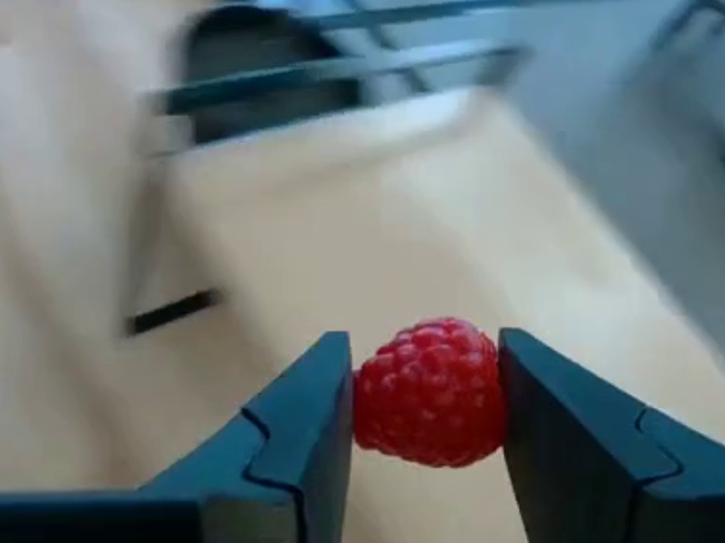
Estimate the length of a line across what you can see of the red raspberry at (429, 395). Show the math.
True size ≈ 2.3 cm
Opposite edges: (429, 320), (429, 465)
Size in pixels = 465 − 320 = 145 px
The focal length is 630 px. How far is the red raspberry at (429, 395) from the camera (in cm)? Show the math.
Depth = focal length × true size ÷ size in pixels = 630 × 2.3 ÷ 145 = 10.0 cm
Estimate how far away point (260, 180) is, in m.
0.257
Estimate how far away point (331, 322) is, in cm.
23.3
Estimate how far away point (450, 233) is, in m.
0.281
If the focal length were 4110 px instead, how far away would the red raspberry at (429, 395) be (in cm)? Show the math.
Depth = focal length × true size ÷ size in pixels = 4110 × 2.3 ÷ 145 = 65.2 cm
